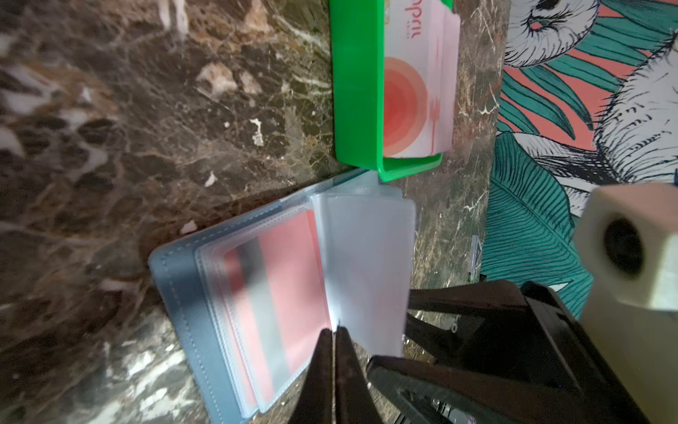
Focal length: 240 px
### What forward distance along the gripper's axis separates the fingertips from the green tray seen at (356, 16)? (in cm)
8.5 centimetres

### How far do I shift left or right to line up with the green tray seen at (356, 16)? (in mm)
12 millimetres right

